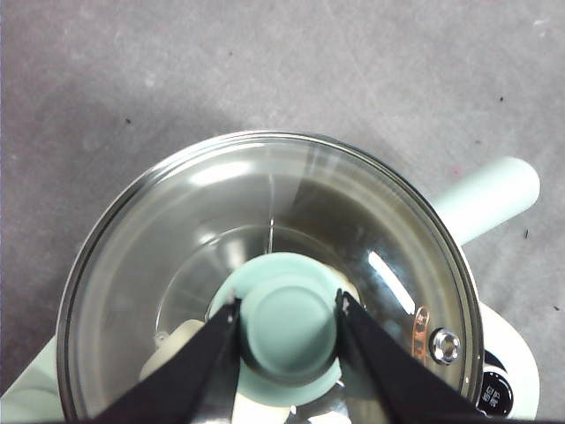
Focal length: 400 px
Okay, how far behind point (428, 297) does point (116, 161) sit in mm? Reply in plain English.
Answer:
Around 154 mm deeper.
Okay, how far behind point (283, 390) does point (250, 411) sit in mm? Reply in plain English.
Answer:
Around 24 mm deeper.
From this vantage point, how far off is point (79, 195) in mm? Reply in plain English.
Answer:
It's about 301 mm away.
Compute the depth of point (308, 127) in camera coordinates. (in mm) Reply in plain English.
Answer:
338 mm, roughly.
